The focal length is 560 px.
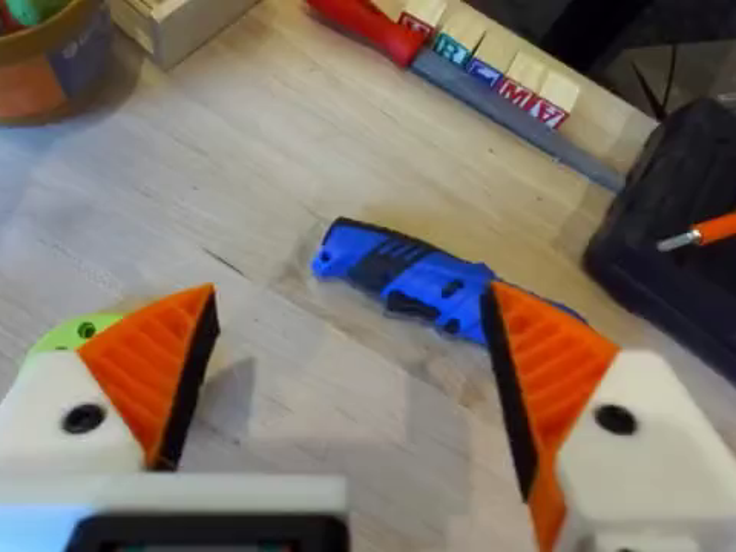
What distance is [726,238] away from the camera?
39.7cm

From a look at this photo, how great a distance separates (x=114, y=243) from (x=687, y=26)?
1501 millimetres

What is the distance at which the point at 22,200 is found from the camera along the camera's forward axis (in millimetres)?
350

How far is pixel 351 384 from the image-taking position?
1.207ft

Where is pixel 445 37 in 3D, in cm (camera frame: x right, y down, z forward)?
(6.1, -18.8, 44.4)

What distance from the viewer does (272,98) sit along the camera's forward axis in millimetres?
418

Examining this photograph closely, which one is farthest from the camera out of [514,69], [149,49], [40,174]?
[514,69]

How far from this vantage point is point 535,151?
18.21 inches

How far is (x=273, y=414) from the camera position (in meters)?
0.350

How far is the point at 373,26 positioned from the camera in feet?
1.431

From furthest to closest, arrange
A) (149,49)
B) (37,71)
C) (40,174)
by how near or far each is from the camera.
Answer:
(149,49) > (40,174) > (37,71)

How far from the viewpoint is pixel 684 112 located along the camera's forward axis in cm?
44.5

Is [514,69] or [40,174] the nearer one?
[40,174]

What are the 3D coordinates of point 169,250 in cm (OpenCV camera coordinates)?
(-13.1, -1.7, 36.4)

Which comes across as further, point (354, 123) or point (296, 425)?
point (354, 123)

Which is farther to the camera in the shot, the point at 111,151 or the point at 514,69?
the point at 514,69

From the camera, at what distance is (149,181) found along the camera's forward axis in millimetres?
375

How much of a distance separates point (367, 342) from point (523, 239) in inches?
5.88

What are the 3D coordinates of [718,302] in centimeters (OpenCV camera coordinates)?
(23.3, 1.8, 38.8)

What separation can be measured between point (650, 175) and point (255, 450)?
1.088ft

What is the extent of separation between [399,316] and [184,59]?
0.248 meters

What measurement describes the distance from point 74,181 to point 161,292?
0.316 feet

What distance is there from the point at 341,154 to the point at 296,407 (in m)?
0.187
